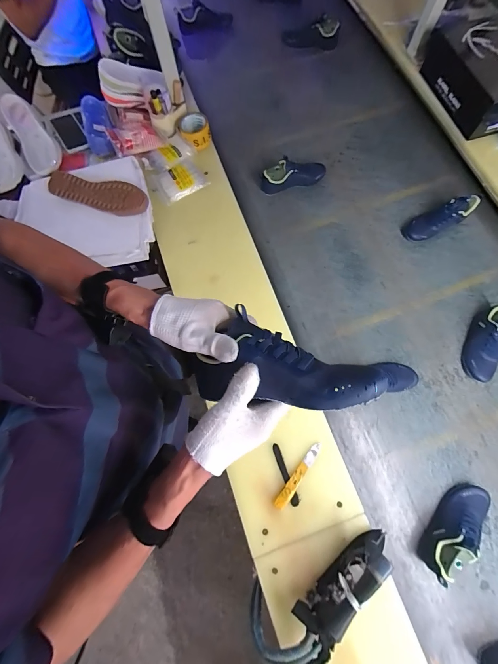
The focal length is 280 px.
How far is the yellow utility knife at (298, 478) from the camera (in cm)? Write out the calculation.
Edge pixels: (317, 442), (277, 509)
Actual span across the line of sight ≈ 17.7 cm
Apparent span = √((317 − 277)² + (509 − 442)²) = 78 px
Distance from the camera = focal length × actual span ÷ apparent span = 280 × 17.7 ÷ 78 = 63.5 cm
